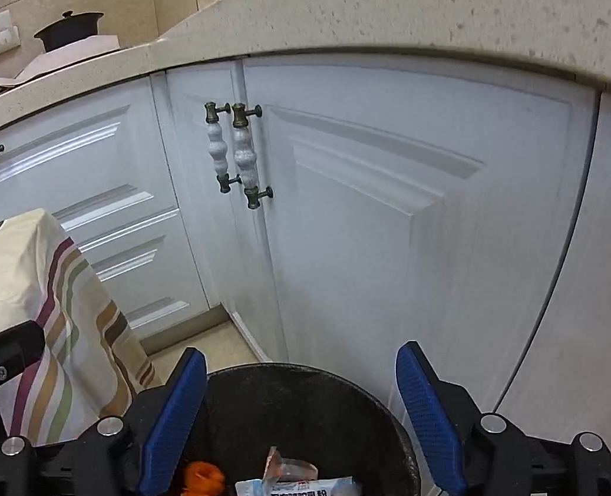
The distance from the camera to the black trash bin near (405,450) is 26 centimeters.
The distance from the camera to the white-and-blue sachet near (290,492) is 31 centimeters.
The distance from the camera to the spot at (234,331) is 100 centimeters.
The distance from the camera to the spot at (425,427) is 8 centimeters.
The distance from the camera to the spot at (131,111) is 63 centimeters.
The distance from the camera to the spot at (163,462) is 7 centimeters.
